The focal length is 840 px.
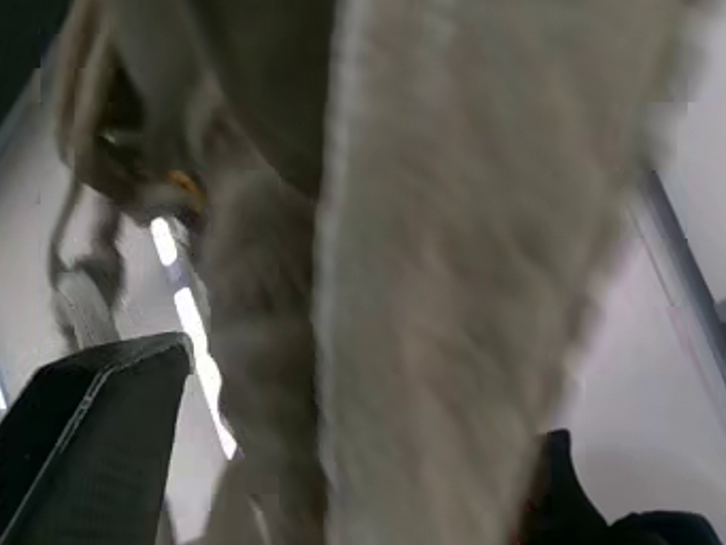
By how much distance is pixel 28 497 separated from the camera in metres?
0.069

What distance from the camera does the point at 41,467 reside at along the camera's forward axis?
7.2 centimetres

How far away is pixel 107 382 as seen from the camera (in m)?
0.085

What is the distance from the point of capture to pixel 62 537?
0.073m

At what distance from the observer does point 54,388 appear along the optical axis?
3.26 inches

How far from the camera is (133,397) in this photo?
0.090 metres

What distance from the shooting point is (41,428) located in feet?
0.251

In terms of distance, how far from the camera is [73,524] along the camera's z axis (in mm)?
75
